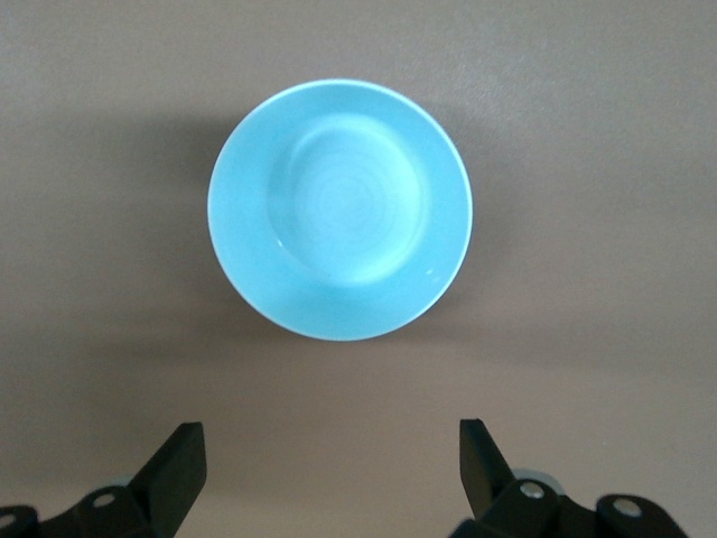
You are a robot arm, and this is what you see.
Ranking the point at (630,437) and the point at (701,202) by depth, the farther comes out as the point at (630,437).
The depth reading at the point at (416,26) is 0.21 m.
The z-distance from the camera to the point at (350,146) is 0.23 m.
